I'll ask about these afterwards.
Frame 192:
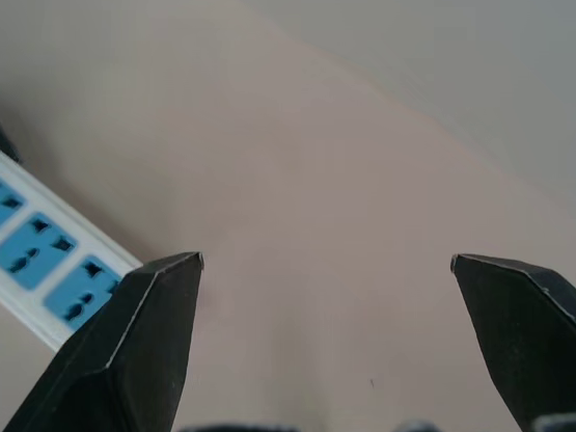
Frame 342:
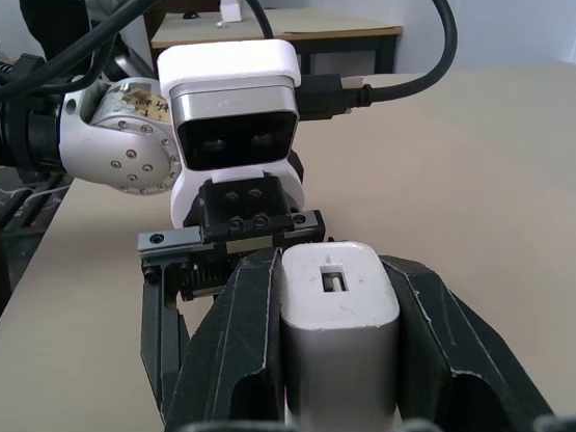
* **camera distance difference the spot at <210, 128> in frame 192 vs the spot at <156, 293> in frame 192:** 23.7 centimeters.
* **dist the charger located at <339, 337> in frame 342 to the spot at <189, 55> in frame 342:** 10.4 centimeters.
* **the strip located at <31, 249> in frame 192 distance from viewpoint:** 21.8 centimeters.
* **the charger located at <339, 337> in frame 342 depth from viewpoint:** 7.0 centimeters.
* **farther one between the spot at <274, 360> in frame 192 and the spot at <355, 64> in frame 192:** The spot at <355, 64> in frame 192.
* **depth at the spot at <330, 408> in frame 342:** 7.7 centimeters.
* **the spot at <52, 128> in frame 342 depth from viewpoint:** 22.8 centimeters.
